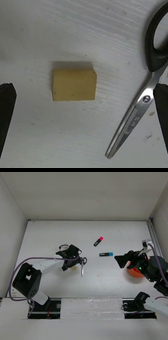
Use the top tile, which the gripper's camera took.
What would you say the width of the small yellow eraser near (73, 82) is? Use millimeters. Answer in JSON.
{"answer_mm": 32}
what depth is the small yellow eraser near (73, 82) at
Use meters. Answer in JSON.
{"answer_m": 0.172}
